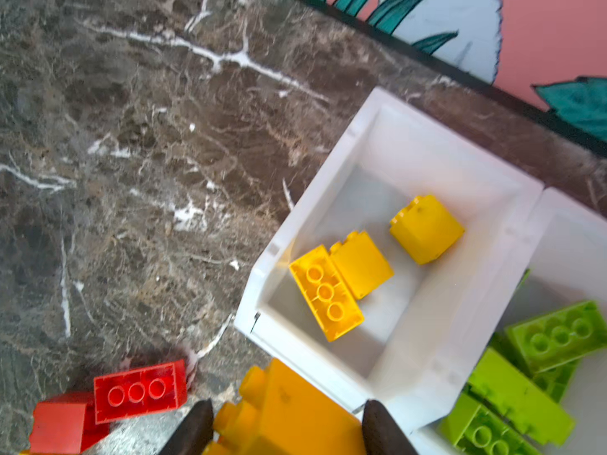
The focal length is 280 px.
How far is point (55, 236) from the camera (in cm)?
26.3
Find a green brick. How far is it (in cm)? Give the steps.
Position in the image: (560, 336)
Edge pixels: (516, 352), (604, 320)
Size in pixels = √((604 - 516)² + (352 - 320)²) = 94 px
Actual size ≈ 6.6 cm
Depth = focal length × actual size / size in pixels = 280 × 6.6 / 94 = 19.7 cm
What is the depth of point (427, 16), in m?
0.28
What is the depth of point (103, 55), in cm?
29.6
